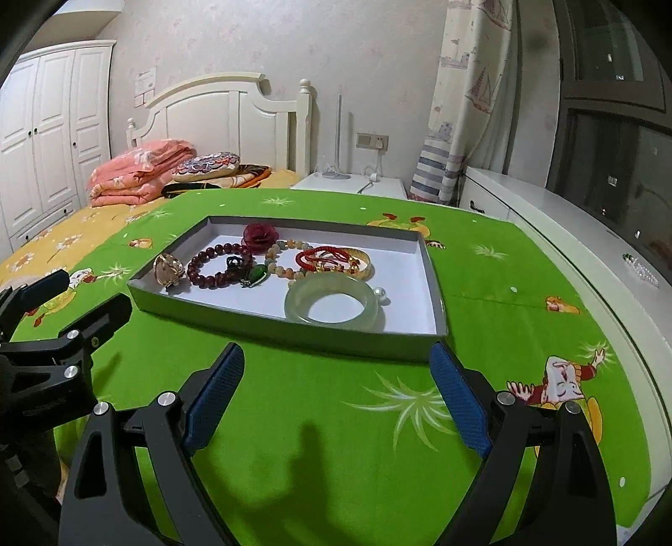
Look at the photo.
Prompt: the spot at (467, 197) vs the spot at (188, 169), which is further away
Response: spot at (188, 169)

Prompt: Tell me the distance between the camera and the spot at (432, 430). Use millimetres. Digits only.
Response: 139

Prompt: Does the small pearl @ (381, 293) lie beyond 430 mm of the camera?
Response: No.

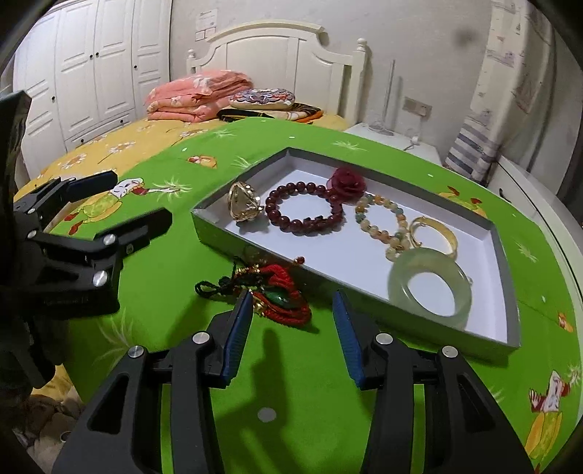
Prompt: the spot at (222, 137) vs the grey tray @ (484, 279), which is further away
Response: spot at (222, 137)

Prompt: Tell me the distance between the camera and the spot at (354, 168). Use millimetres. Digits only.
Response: 258

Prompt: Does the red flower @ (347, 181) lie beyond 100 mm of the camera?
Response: Yes.

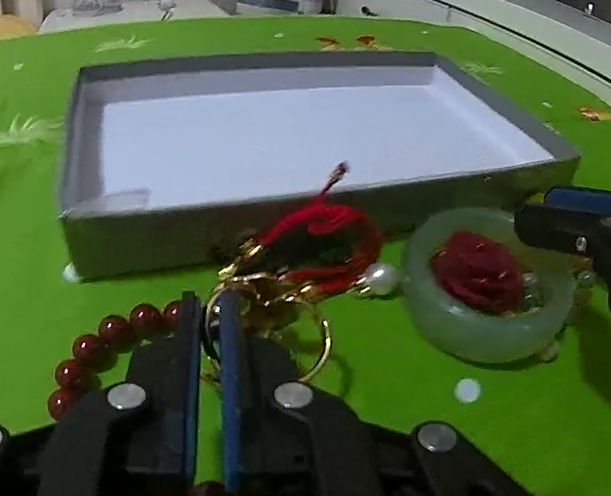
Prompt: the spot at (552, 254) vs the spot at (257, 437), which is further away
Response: spot at (552, 254)

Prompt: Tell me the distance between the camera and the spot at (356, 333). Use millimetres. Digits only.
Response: 176

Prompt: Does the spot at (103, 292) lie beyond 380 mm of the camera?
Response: No.

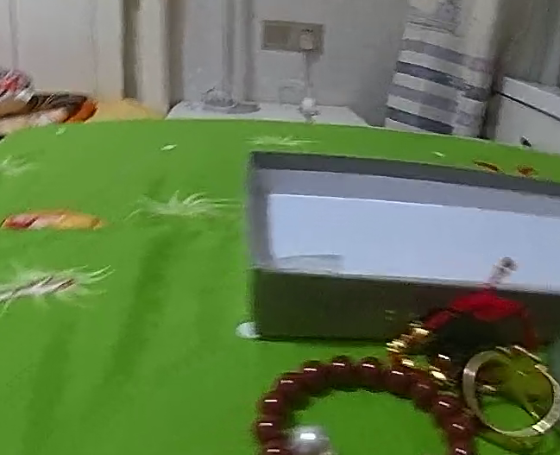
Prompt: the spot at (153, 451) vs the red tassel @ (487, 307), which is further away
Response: red tassel @ (487, 307)

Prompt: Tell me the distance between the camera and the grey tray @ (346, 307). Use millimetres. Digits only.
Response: 219

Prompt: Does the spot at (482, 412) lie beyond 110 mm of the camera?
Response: Yes.

